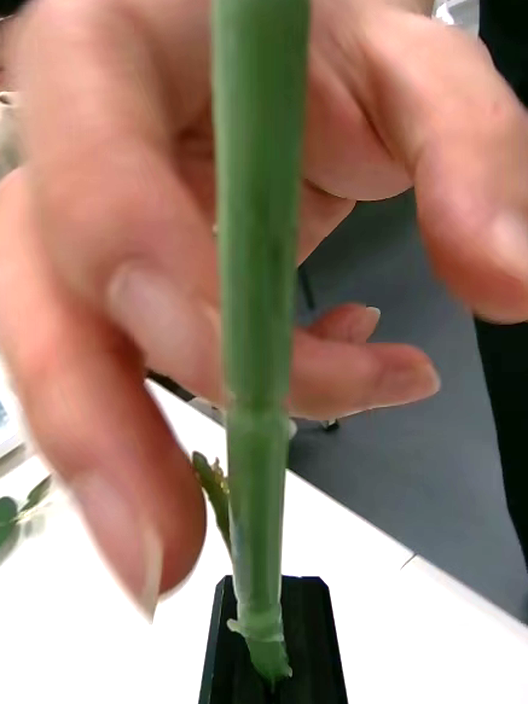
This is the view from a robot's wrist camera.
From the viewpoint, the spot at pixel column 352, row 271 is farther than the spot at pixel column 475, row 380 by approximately 88 centimeters.
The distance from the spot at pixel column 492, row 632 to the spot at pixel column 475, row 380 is 141 centimeters.
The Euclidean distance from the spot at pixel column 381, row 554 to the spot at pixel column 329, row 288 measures 210 centimeters.
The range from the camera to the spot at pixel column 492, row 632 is 33 centimeters.
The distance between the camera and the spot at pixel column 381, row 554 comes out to 40 centimeters.
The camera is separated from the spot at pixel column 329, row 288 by 242 centimeters.
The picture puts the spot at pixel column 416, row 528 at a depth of 127 centimeters.
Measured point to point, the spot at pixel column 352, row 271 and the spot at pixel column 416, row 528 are 152 centimeters apart.
